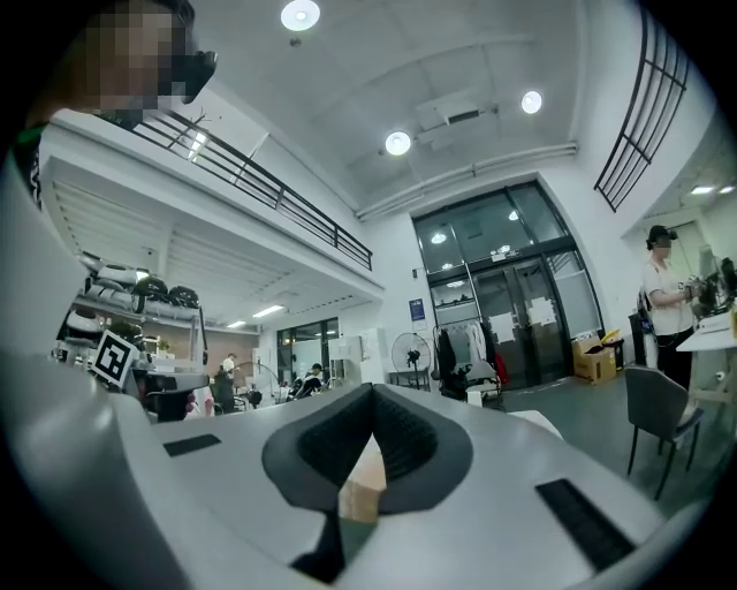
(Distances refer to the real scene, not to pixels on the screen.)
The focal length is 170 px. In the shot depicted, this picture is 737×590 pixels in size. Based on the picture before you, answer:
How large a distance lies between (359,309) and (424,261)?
2007mm

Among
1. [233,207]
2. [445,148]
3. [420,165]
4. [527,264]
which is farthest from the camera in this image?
[420,165]

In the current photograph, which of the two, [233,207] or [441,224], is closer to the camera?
[233,207]

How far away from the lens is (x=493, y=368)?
2.607m

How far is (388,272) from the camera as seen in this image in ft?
13.920

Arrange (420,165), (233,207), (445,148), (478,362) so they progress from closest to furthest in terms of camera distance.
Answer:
(233,207) → (478,362) → (445,148) → (420,165)

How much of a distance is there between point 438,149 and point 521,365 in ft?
16.634

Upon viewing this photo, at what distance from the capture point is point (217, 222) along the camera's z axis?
1.309 metres

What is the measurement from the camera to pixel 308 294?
3.999 m

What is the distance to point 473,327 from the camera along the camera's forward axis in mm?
2856

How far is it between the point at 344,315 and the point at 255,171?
145.47 inches

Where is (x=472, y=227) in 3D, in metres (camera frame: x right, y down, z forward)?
(2.452, -1.772, 3.780)

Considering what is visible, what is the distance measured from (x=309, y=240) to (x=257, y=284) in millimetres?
1772

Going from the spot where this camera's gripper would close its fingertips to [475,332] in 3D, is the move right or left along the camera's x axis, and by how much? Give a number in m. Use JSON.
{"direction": "right", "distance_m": 1.817}

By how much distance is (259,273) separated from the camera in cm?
278.8

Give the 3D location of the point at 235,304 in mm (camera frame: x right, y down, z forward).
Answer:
(-3713, 142, 3996)

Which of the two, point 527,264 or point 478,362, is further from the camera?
point 527,264

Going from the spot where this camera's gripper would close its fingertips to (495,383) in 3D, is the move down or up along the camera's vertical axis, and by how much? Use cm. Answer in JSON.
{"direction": "down", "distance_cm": 138.8}

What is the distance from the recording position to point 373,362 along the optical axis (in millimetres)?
3439

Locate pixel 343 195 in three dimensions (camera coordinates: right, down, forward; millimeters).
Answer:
(-766, -2722, 4127)

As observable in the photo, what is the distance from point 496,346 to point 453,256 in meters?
2.233

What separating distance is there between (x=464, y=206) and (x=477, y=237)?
0.998 m

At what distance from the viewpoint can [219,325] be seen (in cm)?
476.2

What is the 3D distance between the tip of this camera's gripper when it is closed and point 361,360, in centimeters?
376.6

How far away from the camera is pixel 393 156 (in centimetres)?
378.7

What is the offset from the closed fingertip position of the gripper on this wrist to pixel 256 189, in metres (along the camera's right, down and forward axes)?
(-1.626, -1.591, 1.825)

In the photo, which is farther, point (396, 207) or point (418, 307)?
point (396, 207)
